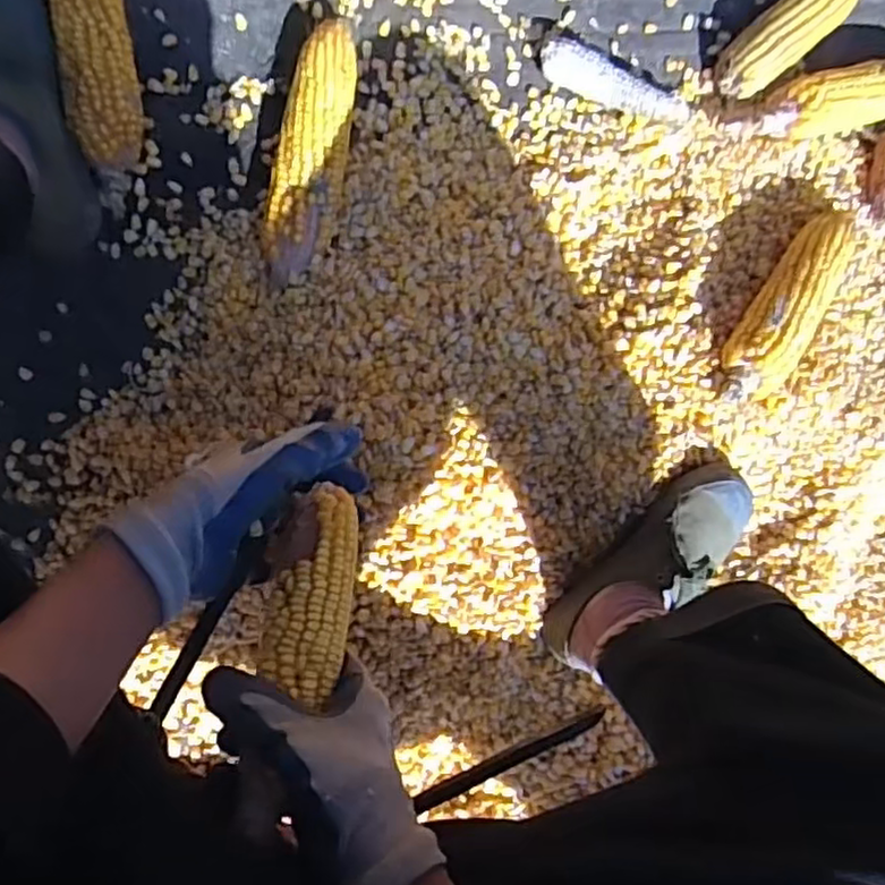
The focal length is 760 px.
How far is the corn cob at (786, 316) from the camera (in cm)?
68.7
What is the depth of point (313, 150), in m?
0.61
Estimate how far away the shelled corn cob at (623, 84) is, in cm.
69.4
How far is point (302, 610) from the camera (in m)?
0.41
